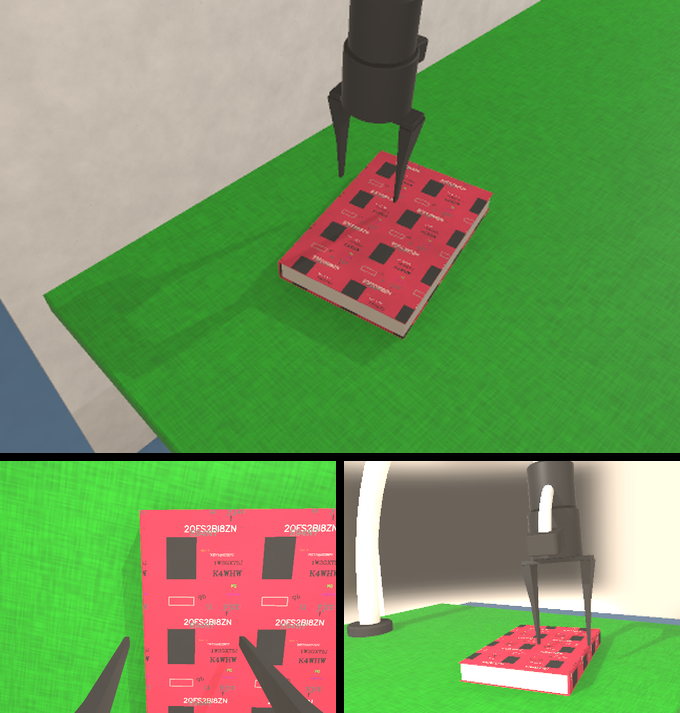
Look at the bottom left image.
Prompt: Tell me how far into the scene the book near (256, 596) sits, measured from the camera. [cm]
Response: Close to 13.4 centimeters.

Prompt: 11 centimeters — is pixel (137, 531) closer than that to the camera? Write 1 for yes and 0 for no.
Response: 0

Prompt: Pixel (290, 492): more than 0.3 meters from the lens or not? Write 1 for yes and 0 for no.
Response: 0

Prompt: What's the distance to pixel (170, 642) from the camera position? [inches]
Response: Somewhere near 5.6 inches.

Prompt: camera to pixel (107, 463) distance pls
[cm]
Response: I'd estimate 14.4 centimeters.

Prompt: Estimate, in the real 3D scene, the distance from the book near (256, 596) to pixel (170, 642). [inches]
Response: The distance is about 2.4 inches.

